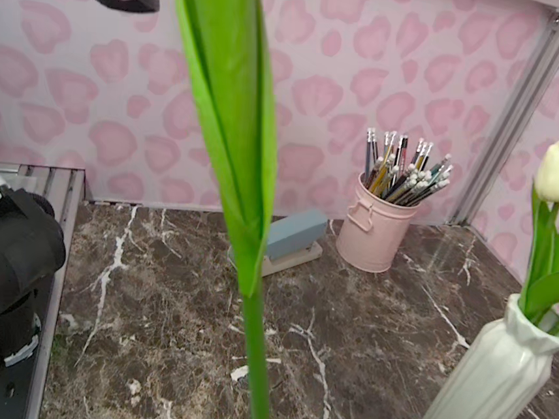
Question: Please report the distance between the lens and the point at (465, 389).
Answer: approx. 39.2 cm

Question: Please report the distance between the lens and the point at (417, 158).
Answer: approx. 63.0 cm

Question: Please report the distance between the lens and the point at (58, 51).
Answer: approx. 58.6 cm

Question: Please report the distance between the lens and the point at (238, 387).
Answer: approx. 44.9 cm

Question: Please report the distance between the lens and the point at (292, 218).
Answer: approx. 61.0 cm

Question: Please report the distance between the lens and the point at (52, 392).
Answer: approx. 39.5 cm

